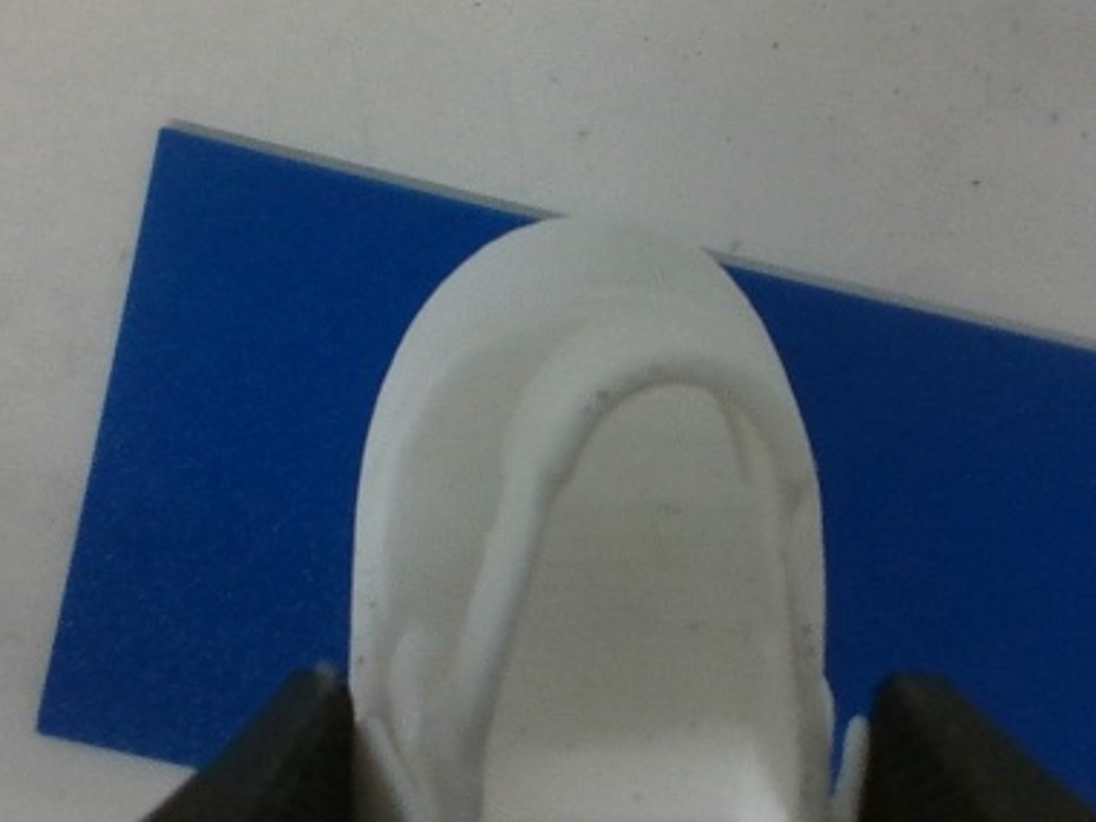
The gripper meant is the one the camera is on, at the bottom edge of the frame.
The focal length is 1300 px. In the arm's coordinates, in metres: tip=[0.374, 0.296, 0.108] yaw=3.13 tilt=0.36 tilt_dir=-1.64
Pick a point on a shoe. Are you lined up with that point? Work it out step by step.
Shoe: at (602, 584)
Going straight down, the gripper lands at: (577, 745)
Offset right in the picture ≈ 0.004 m
Offset up in the picture ≈ 0.016 m
Picture right, in the arm's axes = (cos(yaw), sin(yaw)) = (cos(3.13), sin(3.13)) = (-1.000, 0.012)
Picture up, in the arm's axes = (-sin(yaw), cos(yaw)) = (-0.012, -1.000)
Move = offset right * picture right + offset up * picture up = 0.004 * (-1.000, 0.012) + 0.016 * (-0.012, -1.000) = (-0.004, -0.016) m
Target = tip + move = (0.374, 0.296) + (-0.004, -0.016) = (0.370, 0.280) m
Distance to move = sqrt((-0.004)^2 + (-0.016)^2) = 0.016 m
Lined up (within 0.02 m)? 0.016 < 0.02, so yes
